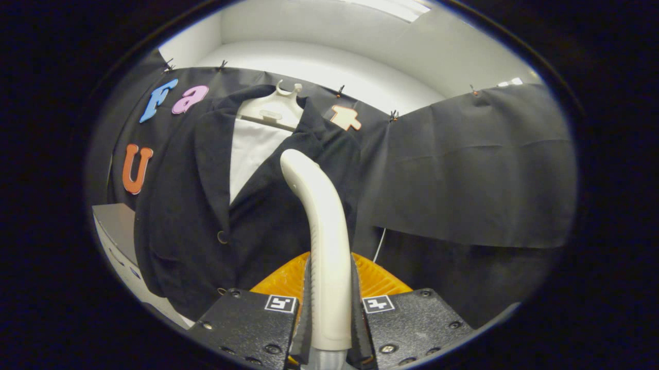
Input: Determine the distance from the spot at (419, 166) to the dark jacket at pixel (206, 205).
Output: 75.8 centimeters
Input: Determine the distance from the spot at (293, 74) to the spot at (438, 211).
Output: 109.9 centimeters
Input: Determine the distance from the spot at (455, 165) to the spot at (444, 238).
Output: 30.5 centimeters
Input: Determine the distance from the spot at (364, 128) to the spot at (412, 118).
Output: 29.9 centimeters
Input: Compute the depth of the dark jacket at pixel (206, 205) in camera coordinates.
Output: 19.0 centimeters
Input: Tell me if the spot at (444, 238) is beyond 30 centimeters from the camera. (yes/no)
Output: Yes
